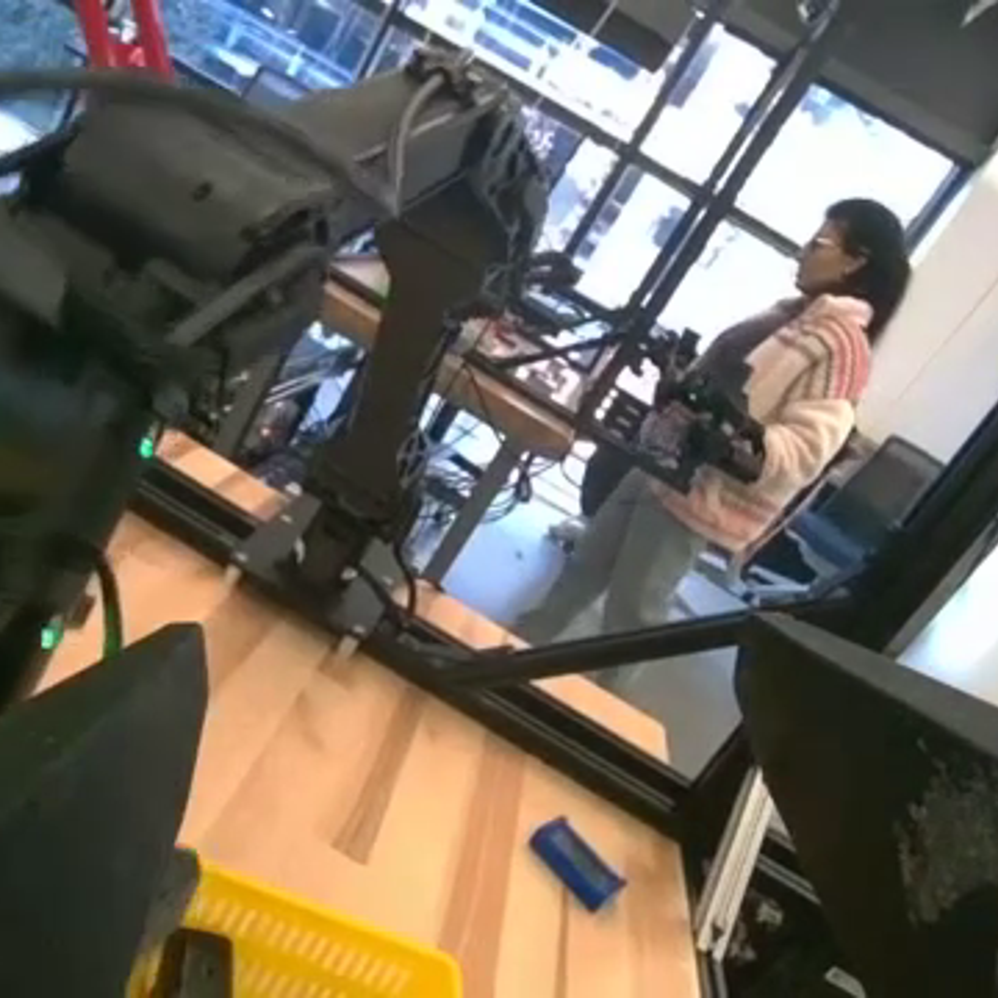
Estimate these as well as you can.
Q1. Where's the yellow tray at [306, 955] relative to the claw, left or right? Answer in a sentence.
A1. The yellow tray at [306, 955] is positioned to the gripper's left.

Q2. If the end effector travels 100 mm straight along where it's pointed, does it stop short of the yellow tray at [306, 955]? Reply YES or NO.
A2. YES

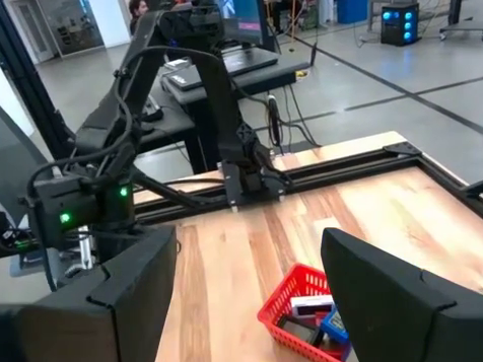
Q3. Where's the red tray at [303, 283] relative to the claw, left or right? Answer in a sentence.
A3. The red tray at [303, 283] is positioned to the gripper's right.

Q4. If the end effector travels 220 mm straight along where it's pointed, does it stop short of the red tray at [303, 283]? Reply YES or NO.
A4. YES

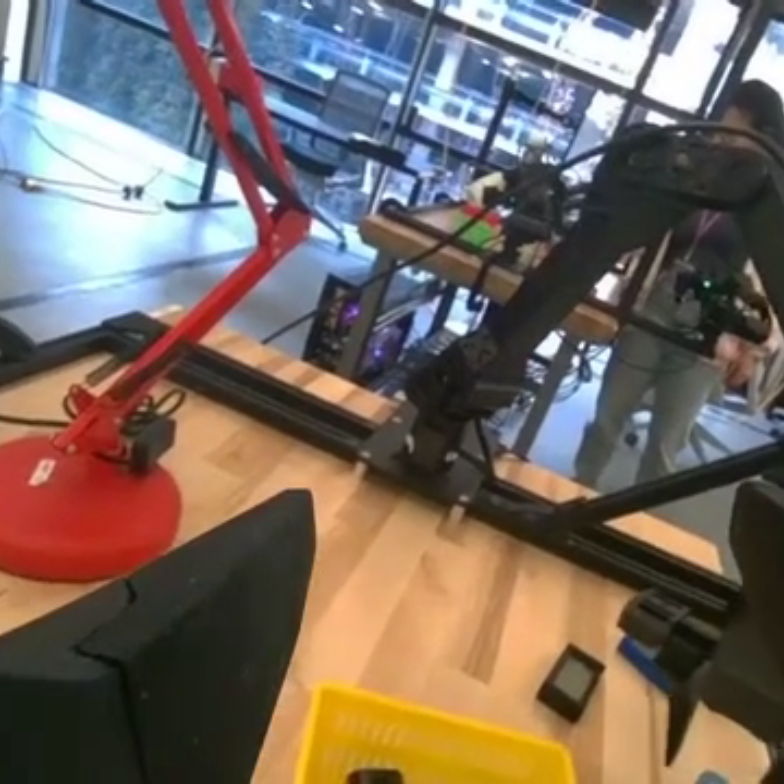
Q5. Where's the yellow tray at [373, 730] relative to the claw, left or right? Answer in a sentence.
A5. The yellow tray at [373, 730] is positioned to the gripper's left.

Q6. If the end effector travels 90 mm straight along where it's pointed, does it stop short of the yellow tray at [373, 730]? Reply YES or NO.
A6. YES

